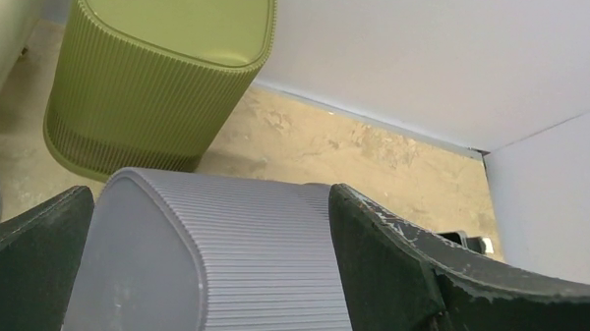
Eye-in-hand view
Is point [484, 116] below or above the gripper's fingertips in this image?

above

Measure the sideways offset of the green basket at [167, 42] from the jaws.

left 2.1 inches

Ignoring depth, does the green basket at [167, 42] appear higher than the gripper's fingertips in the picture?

yes

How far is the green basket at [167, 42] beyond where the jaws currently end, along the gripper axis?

9.1 inches

